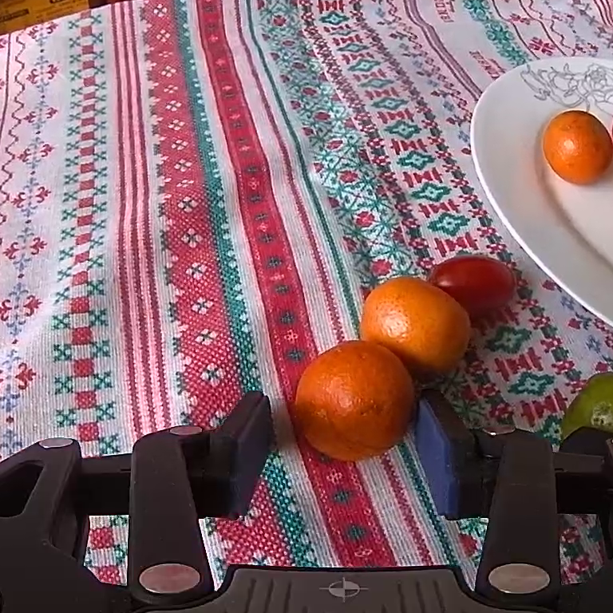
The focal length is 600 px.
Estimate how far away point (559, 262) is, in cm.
19.7
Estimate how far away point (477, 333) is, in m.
0.195
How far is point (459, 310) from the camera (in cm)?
16.9
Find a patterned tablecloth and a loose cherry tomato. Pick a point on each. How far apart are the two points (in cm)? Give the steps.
Patterned tablecloth: at (65, 230), depth ≈ 21.2 cm
Loose cherry tomato: at (472, 282), depth ≈ 18.8 cm
Gap across the image ≈ 14.9 cm
Depth gap = 21.2 − 18.8 = 2.4 cm
Distance = √(gap across the image² + depth gap²) = √(14.9² + 2.4²) = 15.1 cm
